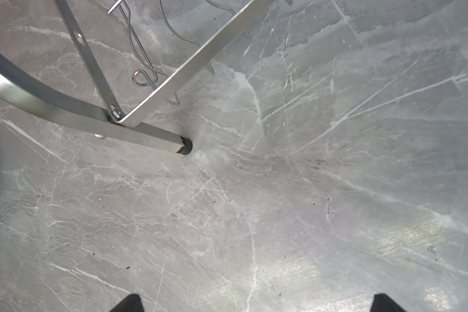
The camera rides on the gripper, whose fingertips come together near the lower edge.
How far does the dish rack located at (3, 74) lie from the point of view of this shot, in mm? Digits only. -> 100
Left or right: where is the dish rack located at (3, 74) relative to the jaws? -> left
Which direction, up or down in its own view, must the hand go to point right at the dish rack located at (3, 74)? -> up
